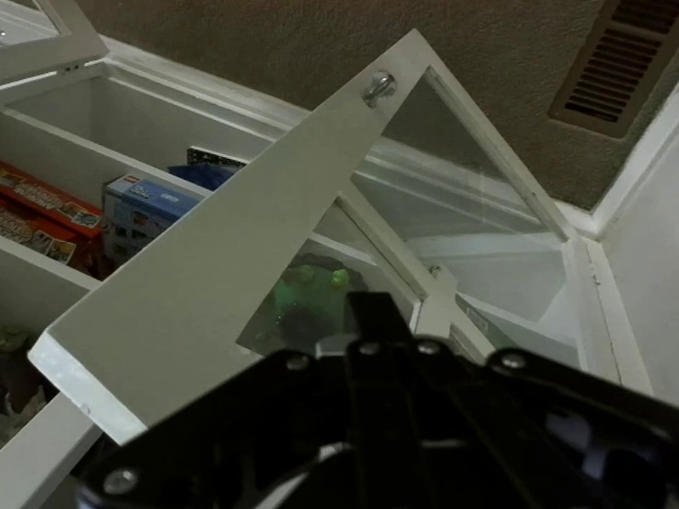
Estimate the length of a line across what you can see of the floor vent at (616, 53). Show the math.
Physical span ≈ 13.4 cm
Endpoints: (587, 38), (659, 75)
Apparent span = √((659 - 587)² + (75 - 38)²) = 81 px
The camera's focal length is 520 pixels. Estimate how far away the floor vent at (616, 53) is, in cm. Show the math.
Depth = focal length · physical span / apparent span = 520 · 13.4 / 81 = 86.0 cm
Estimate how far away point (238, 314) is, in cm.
25.1
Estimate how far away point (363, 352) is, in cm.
12.7
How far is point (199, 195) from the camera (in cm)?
82.7
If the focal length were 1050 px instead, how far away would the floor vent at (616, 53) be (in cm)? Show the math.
Depth = focal length · physical span / apparent span = 1050 · 13.4 / 81 = 173.7 cm
